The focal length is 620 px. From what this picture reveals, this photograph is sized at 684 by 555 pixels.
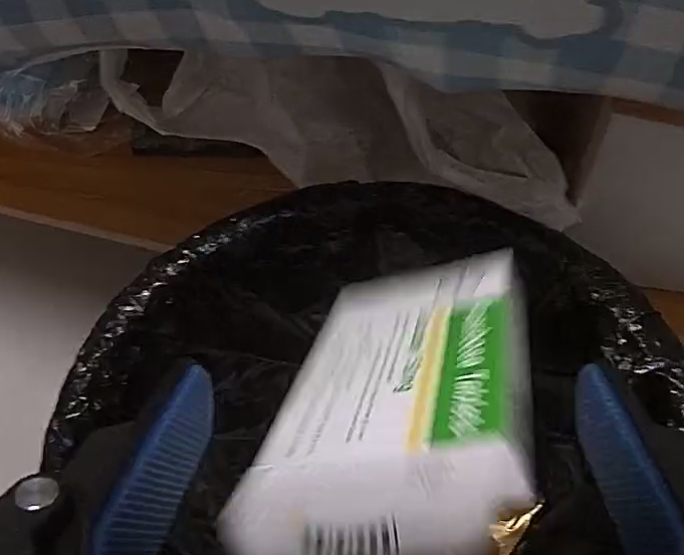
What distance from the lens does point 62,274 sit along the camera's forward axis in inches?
22.49

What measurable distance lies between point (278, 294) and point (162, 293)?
6.2 centimetres

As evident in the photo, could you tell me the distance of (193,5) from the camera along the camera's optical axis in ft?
0.525

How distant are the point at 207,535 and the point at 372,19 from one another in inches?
12.02

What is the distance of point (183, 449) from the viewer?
94 mm

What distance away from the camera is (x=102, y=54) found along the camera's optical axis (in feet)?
1.145

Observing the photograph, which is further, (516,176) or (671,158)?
(516,176)

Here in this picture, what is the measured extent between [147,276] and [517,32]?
0.636ft

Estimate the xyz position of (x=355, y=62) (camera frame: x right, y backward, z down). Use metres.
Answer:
(0.005, -0.290, -0.105)

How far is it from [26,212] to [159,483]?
398 millimetres

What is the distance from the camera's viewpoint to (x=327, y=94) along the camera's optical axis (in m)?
0.296

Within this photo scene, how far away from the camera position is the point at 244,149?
39.5 cm

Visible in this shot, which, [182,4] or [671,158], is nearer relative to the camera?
[182,4]

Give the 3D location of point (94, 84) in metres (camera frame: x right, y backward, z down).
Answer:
(-0.166, -0.373, -0.123)

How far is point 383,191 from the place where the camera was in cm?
26.8

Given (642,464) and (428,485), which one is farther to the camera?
(428,485)

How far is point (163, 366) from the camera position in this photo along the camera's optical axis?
28.7cm

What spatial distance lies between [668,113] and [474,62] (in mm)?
91

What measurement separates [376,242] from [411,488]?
0.187 meters

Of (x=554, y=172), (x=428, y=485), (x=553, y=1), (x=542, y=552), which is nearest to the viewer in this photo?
(x=428, y=485)

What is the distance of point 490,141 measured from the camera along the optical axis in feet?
0.888

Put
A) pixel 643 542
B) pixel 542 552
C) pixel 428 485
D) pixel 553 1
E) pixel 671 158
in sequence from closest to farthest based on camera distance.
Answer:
pixel 643 542 → pixel 428 485 → pixel 553 1 → pixel 671 158 → pixel 542 552

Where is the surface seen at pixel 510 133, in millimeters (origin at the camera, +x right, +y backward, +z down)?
(76, -267, -65)
